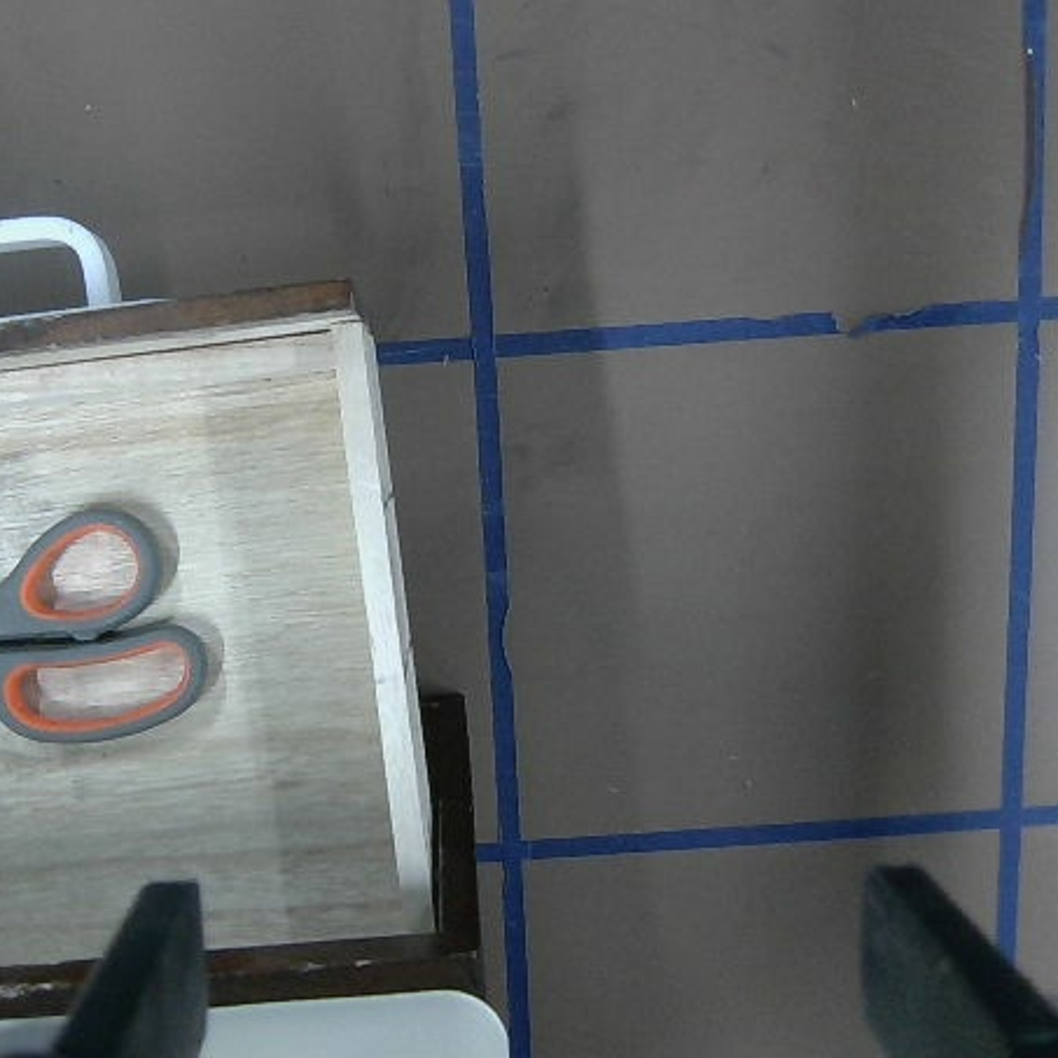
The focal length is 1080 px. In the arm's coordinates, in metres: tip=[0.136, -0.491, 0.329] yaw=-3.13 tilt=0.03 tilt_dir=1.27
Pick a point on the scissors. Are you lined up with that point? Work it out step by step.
Scissors: at (22, 648)
Spot straight below the gripper: (480, 534)
Offset right in the image ≈ -0.161 m
Offset up in the image ≈ -0.018 m
Image right, in the arm's axes = (cos(yaw), sin(yaw)) = (cos(-3.13), sin(-3.13)) = (-1.000, -0.012)
Image up, in the arm's axes = (-sin(yaw), cos(yaw)) = (0.012, -1.000)
Move = offset right · image right + offset up · image up = -0.161 · (-1.000, -0.012) + (-0.018) · (0.012, -1.000) = (0.161, 0.020) m
Target = tip + move = (0.136, -0.491) + (0.161, 0.020) = (0.297, -0.471) m
Distance to move = √(0.161² + 0.020²) = 0.162 m
Lined up (within 0.02 m)? 0.162 ≥ 0.02, so no
